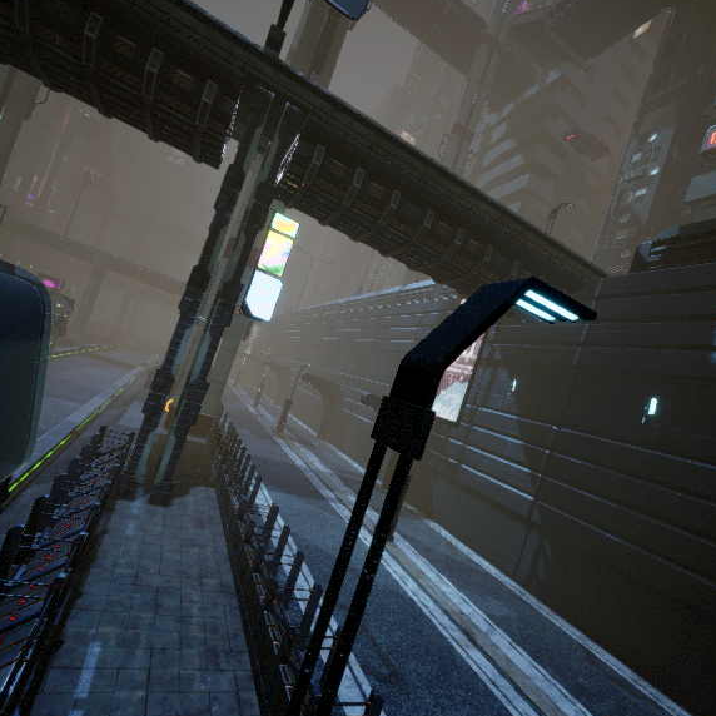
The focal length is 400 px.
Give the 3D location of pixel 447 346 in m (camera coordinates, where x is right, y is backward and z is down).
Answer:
(0.44, -1.97, -0.05)

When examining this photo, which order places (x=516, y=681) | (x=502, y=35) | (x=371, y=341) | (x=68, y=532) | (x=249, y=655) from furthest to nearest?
(x=502, y=35)
(x=371, y=341)
(x=516, y=681)
(x=68, y=532)
(x=249, y=655)

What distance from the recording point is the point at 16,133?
2541 cm

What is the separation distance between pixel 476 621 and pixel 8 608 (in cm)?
1020

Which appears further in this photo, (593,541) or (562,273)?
(562,273)

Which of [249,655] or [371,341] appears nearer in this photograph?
[249,655]

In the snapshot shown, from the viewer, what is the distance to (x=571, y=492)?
45.0 feet

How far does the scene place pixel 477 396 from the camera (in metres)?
19.7

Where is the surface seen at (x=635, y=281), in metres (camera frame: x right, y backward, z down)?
(9.73, -14.39, -2.67)

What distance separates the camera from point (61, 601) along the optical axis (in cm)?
607

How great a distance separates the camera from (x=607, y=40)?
112 feet

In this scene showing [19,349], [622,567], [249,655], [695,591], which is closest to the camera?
[19,349]

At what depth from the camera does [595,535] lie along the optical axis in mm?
12562

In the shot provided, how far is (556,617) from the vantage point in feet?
41.0

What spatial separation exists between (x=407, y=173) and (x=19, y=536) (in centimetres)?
1338

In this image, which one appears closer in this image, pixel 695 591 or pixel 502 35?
pixel 695 591

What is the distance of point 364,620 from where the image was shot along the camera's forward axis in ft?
28.7

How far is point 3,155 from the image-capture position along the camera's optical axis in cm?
2494

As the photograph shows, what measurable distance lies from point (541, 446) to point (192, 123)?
15870 mm

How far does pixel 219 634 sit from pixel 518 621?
8.83 m

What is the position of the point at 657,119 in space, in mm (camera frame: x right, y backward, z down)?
(21161, -29464, -16783)

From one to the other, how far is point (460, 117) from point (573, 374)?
32159 mm

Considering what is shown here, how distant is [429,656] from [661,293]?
13.2 m
